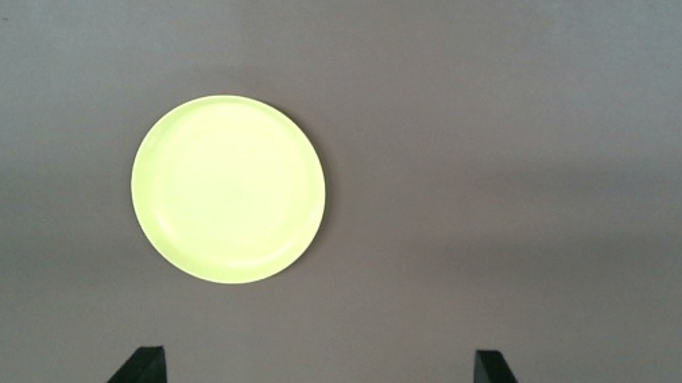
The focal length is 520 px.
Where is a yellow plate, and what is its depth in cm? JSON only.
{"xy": [227, 171], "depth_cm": 51.1}
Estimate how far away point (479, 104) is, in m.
0.504
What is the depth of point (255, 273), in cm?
51.7
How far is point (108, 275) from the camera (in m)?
0.532
